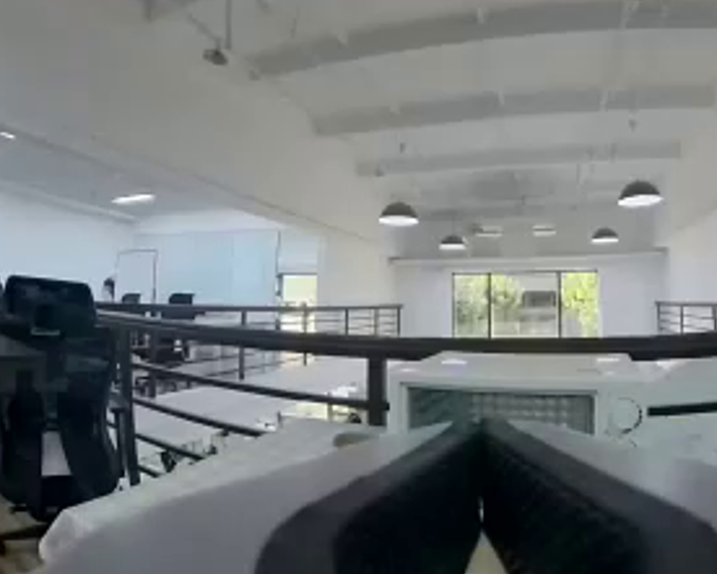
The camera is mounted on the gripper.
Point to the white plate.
I'd need a view that shows the white plate, and this one doesn't.
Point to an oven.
(510, 398)
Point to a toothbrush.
I don't see any toothbrush in this image.
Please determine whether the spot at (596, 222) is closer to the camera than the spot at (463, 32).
No
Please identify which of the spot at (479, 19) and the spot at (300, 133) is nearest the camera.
The spot at (479, 19)
